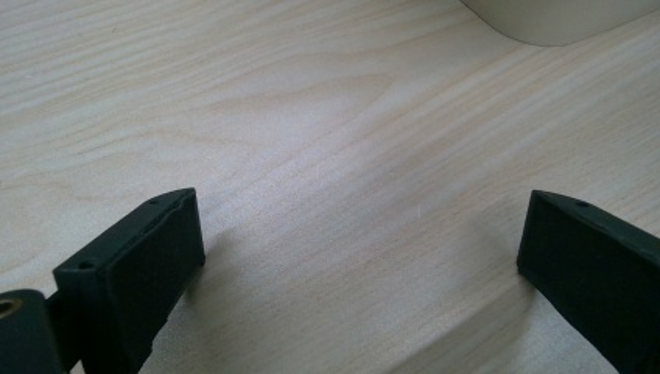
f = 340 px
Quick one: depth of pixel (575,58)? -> 13.4 cm
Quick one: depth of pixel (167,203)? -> 7.7 cm
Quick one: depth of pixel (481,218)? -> 10.5 cm
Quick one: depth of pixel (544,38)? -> 13.4 cm
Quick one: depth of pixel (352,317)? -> 9.3 cm
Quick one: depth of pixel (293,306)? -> 9.4 cm
